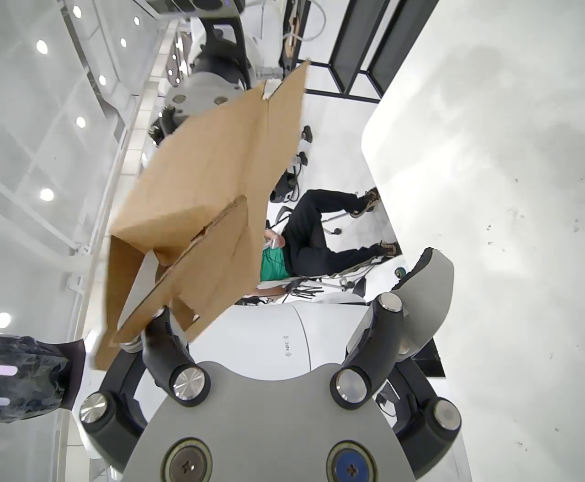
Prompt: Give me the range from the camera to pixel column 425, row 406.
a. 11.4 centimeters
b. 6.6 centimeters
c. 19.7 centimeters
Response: b. 6.6 centimeters

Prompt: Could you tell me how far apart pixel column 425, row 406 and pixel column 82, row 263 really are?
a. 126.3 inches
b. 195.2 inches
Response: b. 195.2 inches

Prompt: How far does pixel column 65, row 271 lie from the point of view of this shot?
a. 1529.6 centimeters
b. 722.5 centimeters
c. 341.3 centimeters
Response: c. 341.3 centimeters

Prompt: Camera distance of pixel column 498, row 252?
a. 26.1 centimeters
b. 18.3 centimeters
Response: a. 26.1 centimeters

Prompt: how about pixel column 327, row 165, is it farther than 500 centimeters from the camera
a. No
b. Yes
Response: a. No

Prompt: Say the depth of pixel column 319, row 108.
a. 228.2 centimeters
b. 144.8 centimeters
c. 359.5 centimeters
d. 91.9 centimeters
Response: a. 228.2 centimeters

